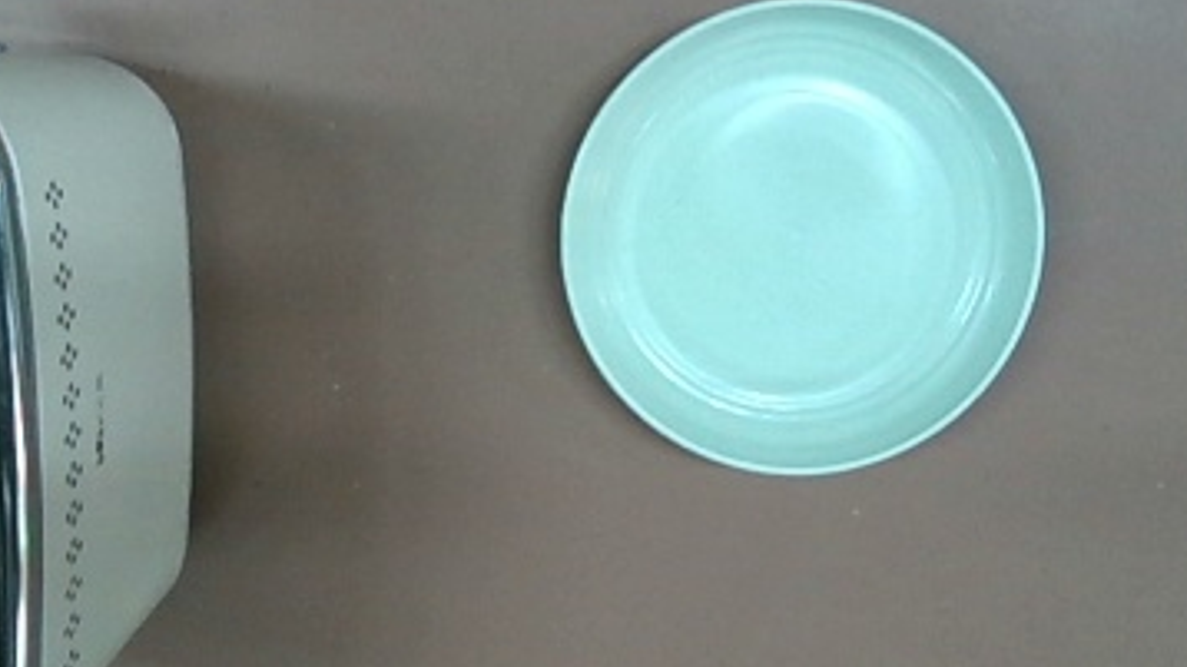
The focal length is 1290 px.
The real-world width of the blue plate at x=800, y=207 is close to 200mm.
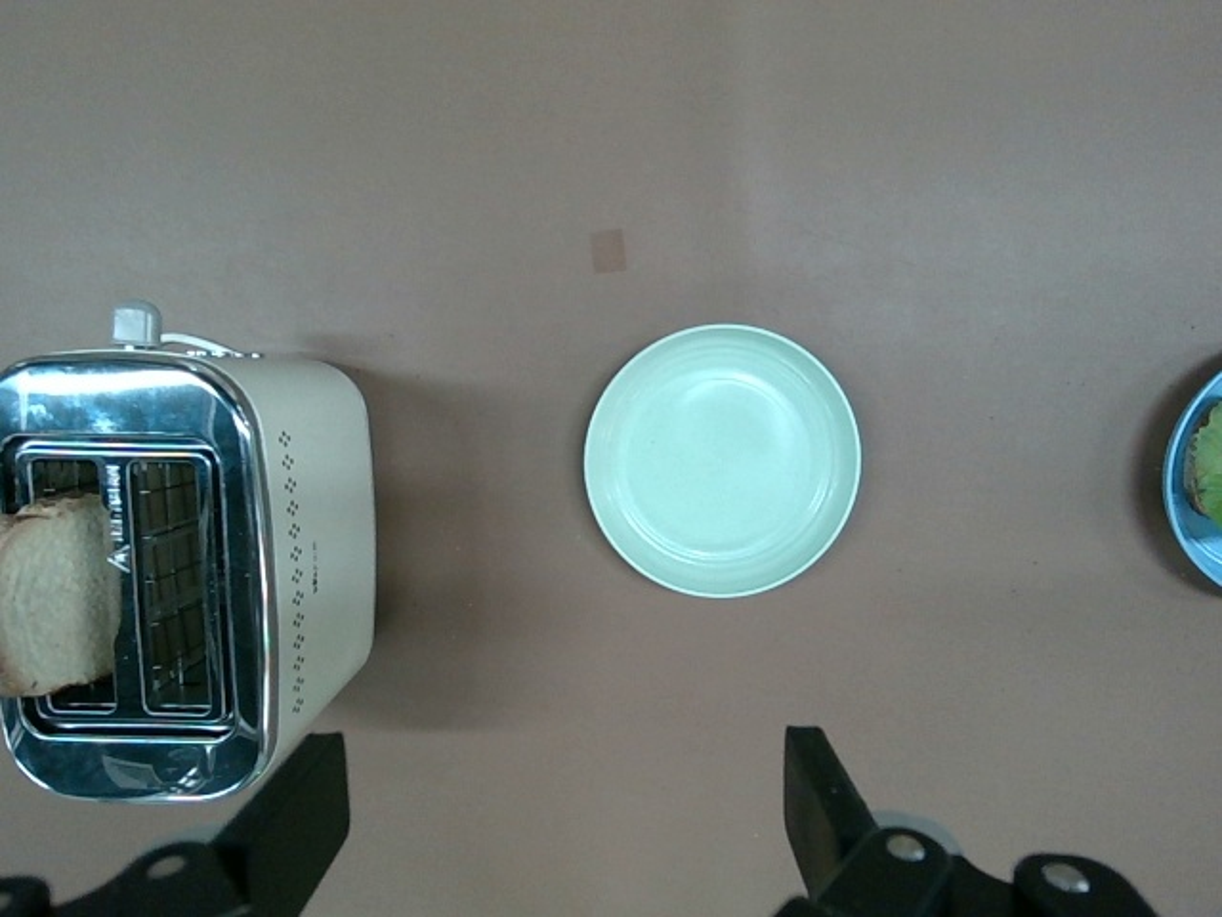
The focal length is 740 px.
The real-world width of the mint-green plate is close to 200mm.
